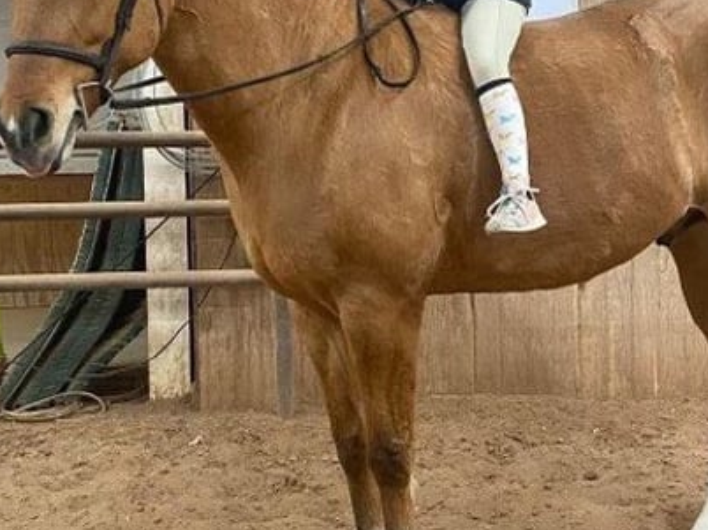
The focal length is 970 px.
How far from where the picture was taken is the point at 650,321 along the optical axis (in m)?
4.12

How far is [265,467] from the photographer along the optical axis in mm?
3650

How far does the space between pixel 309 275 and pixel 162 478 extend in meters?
1.51

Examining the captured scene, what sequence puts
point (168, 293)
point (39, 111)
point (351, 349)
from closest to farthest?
point (39, 111) → point (351, 349) → point (168, 293)

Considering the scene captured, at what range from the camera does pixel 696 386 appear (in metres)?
4.16

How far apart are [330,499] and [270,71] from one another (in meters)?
1.63

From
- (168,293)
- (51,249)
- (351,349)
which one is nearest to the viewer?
(351,349)

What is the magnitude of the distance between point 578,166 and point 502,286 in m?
0.40

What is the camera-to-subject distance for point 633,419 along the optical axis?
3.97 meters

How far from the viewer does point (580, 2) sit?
3.86 m

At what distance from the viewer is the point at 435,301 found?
4.07 metres

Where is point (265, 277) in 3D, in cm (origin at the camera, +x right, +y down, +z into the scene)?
(-22, 3, 249)

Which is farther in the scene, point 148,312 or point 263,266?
point 148,312

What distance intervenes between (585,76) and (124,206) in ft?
6.43

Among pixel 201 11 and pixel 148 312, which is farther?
pixel 148 312

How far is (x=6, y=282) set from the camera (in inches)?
160

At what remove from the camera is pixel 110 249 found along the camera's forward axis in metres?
4.23

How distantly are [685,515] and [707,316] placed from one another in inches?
25.4

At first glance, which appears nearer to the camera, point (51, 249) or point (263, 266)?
point (263, 266)

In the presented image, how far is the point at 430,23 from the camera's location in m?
2.57

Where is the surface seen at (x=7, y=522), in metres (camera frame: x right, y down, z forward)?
(-1.11, 0.82, 3.29)

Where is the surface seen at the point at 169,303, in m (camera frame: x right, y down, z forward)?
(-0.77, 0.16, 4.18)

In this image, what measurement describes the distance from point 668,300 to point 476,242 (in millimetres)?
1847
